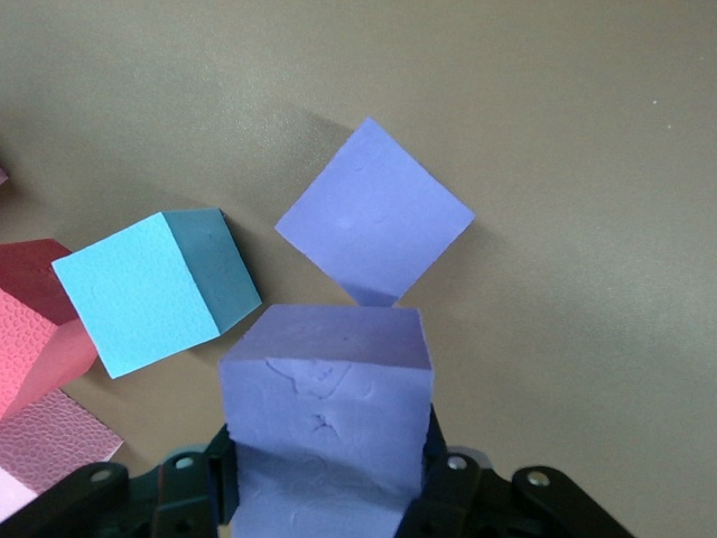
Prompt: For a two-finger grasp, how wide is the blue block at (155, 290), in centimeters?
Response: 8.0 cm

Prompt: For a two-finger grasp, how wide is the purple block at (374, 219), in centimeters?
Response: 5.9 cm

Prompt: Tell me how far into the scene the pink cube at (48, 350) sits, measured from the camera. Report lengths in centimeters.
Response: 20.5 cm

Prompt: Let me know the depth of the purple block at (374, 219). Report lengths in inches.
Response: 7.1 in

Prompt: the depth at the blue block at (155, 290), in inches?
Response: 7.5 in

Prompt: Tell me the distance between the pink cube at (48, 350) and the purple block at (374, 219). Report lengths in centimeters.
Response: 16.7 cm

